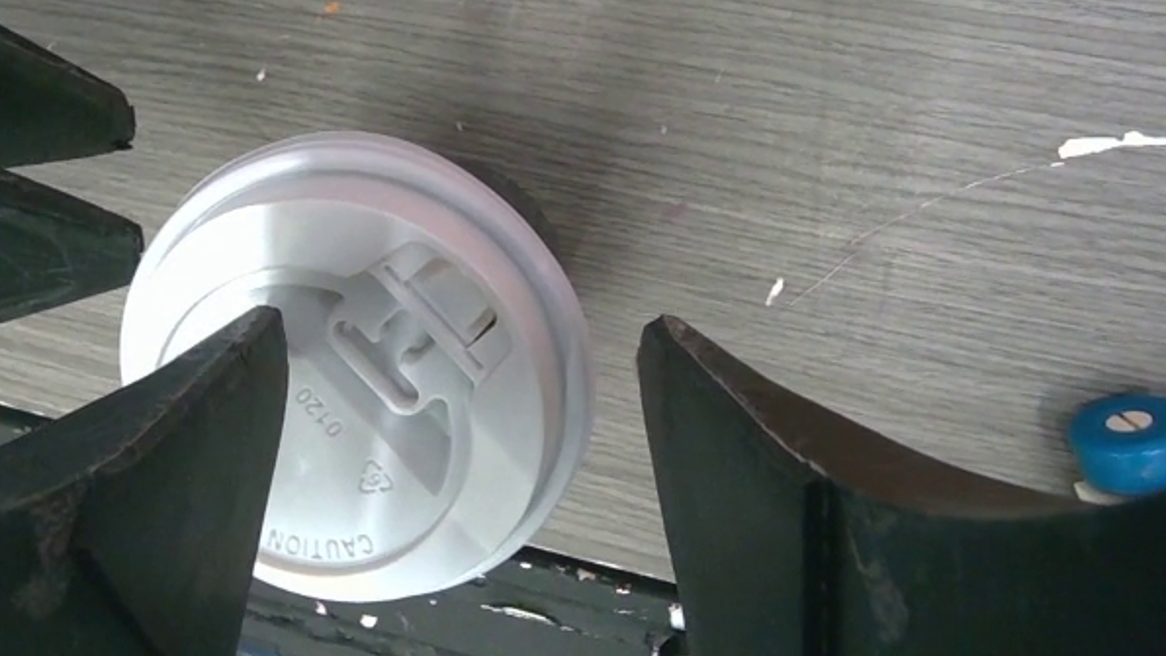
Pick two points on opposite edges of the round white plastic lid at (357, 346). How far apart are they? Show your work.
True size ≈ 8.3 cm
Endpoints: (232, 162), (502, 559)
Size in the image = √((502 − 232)² + (559 − 162)²) = 480 px
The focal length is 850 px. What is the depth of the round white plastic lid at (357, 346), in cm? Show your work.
Depth = focal length × true size ÷ size in the image = 850 × 8.3 ÷ 480 = 14.7 cm
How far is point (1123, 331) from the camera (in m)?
0.218
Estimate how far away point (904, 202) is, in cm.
22.2
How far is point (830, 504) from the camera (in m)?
0.072
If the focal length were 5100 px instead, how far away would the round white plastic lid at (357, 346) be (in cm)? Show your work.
Depth = focal length × true size ÷ size in the image = 5100 × 8.3 ÷ 480 = 88.2 cm
